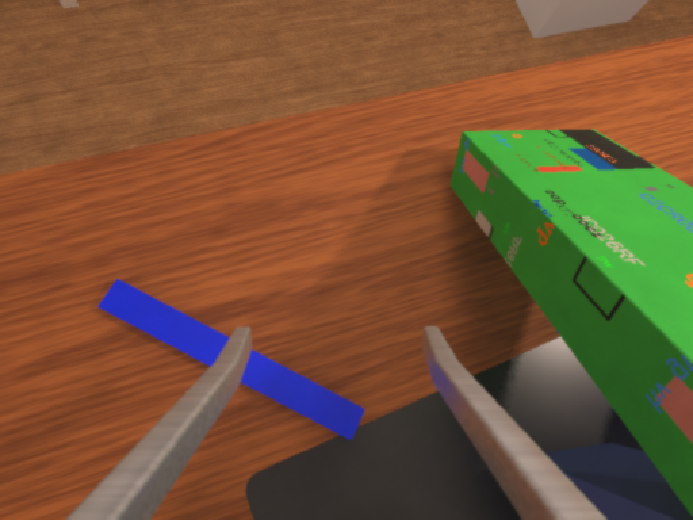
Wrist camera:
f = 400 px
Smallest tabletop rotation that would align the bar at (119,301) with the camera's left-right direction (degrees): 27
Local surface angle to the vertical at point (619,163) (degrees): 53
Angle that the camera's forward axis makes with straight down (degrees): 16
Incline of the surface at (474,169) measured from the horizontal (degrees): 90
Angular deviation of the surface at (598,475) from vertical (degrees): 0
